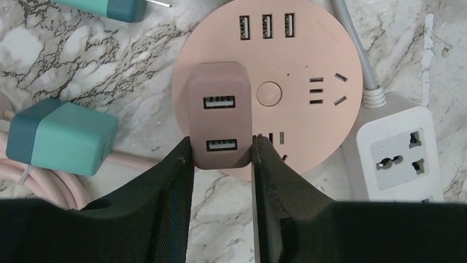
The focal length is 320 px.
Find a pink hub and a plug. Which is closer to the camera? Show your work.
Pink hub: at (296, 67), depth ~ 16.8 cm
Plug: at (219, 100), depth ~ 12.3 cm
Compare the depths: 12.3 < 16.8
Answer: plug
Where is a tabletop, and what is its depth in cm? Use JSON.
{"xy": [440, 12], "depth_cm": 20.3}
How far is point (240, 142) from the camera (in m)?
0.127
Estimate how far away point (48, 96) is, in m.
0.197
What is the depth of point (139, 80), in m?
0.199
